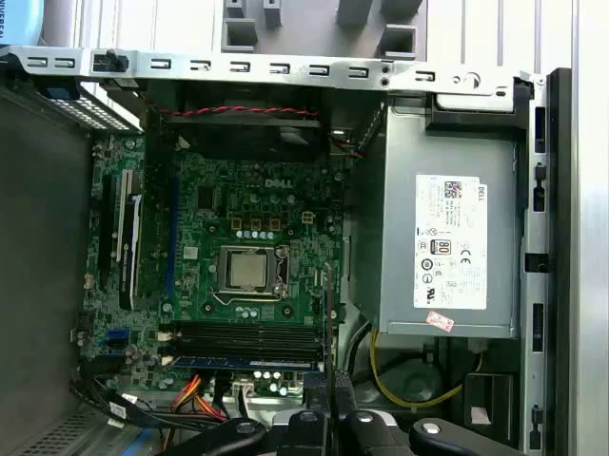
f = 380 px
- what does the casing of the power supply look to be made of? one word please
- metal
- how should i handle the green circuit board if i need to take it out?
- gently, by its edges
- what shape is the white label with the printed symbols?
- rectangular
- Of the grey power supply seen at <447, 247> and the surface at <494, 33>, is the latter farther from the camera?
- yes
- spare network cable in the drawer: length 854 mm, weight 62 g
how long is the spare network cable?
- 854 mm
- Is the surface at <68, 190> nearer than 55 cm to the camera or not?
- yes
